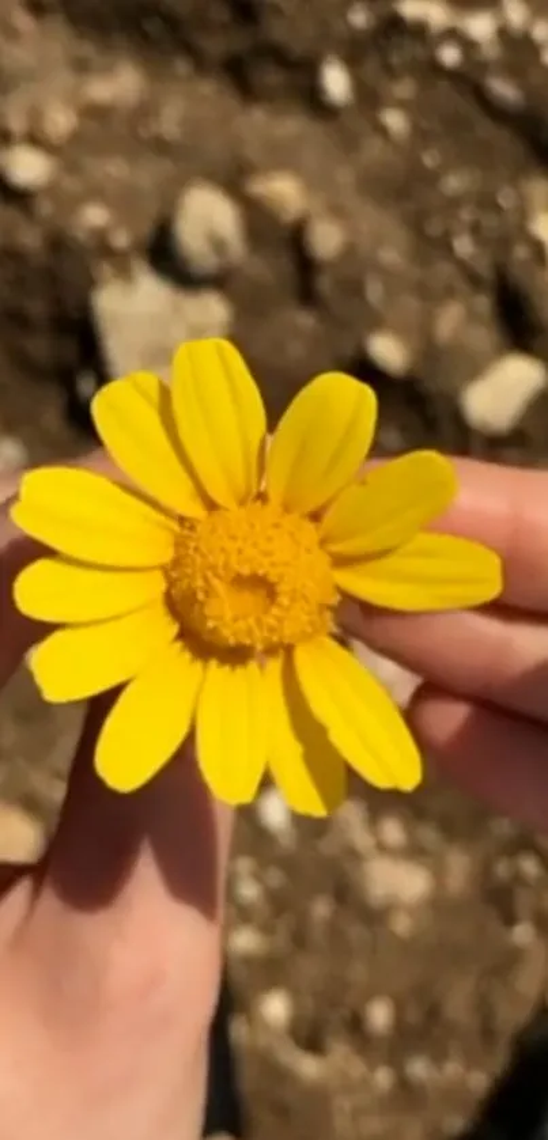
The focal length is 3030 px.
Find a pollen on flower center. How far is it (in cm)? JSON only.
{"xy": [252, 579], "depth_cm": 33.1}
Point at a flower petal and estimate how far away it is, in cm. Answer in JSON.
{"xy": [219, 419], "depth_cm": 32.4}
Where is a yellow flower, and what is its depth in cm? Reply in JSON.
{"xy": [237, 580], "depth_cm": 32.9}
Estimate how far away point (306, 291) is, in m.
0.439
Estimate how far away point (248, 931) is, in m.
0.436
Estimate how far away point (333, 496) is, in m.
0.329
